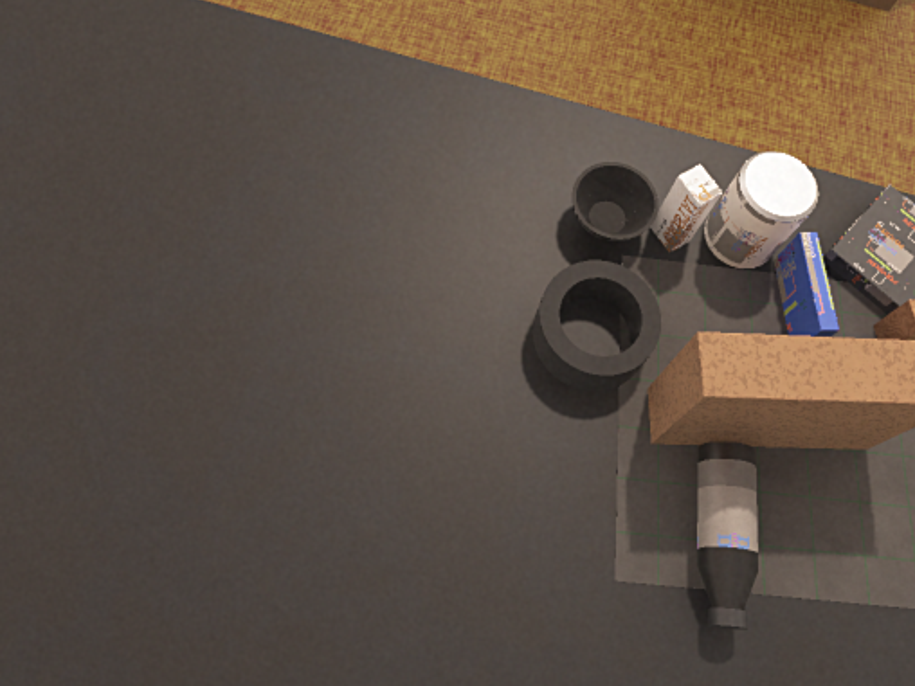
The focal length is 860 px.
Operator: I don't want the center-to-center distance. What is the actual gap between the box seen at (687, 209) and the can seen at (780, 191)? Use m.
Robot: 0.015
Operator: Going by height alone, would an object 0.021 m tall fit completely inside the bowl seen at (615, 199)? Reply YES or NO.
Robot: YES
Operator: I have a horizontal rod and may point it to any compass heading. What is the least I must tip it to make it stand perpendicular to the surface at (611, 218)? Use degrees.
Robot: 90
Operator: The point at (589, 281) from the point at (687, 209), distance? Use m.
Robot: 0.112
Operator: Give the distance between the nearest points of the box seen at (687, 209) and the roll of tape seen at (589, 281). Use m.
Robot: 0.068
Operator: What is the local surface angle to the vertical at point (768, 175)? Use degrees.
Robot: 90
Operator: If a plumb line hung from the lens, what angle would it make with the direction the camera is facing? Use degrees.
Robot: 20
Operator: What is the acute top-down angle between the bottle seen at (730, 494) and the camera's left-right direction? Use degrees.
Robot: 83
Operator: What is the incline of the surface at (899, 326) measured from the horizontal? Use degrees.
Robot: 90
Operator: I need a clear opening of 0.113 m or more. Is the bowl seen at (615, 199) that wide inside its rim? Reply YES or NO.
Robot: NO
